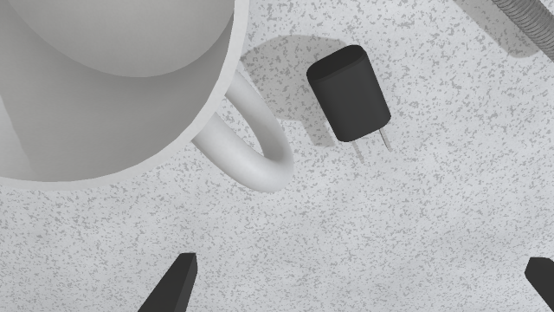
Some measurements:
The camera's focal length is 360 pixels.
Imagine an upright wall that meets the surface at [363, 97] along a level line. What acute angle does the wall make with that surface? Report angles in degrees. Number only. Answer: 89
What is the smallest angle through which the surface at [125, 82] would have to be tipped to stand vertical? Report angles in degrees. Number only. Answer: 4
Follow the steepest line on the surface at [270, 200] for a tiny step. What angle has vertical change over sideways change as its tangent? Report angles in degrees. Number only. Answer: 0
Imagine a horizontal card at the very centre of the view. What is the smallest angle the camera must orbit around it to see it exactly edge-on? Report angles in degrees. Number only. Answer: 58
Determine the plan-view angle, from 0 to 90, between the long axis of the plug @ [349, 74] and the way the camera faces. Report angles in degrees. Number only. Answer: 25
